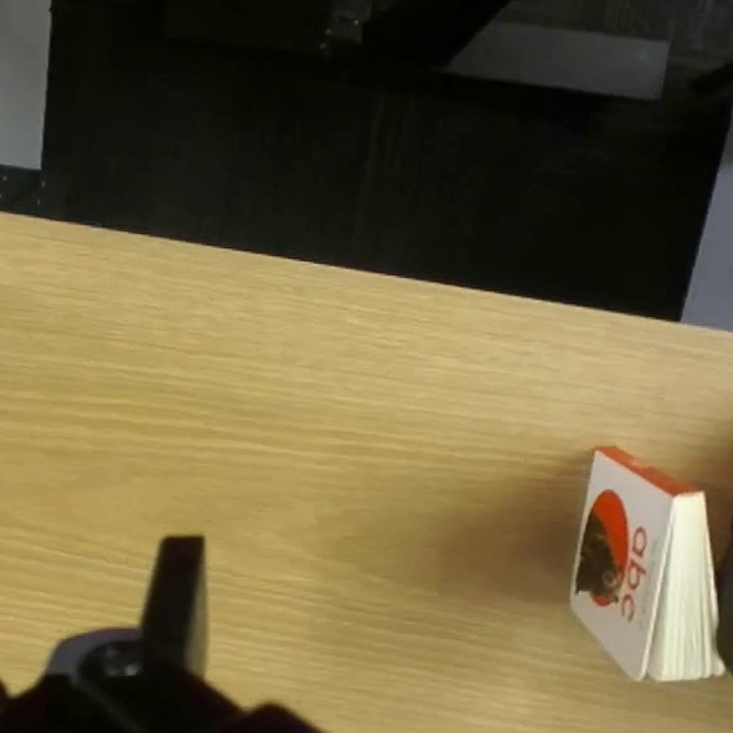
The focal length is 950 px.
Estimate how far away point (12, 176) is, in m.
0.549
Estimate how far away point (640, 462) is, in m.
0.520
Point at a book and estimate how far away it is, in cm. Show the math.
Position in the image: (647, 596)
Opposite edges: (630, 455), (651, 679)
Size in pixels = √((651 − 630)² + (679 − 455)²) = 225 px
Physical size ≈ 11.0 cm
Distance from the camera = focal length × physical size ÷ size in pixels = 950 × 11.0 ÷ 225 = 46.4 cm
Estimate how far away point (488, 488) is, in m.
0.522
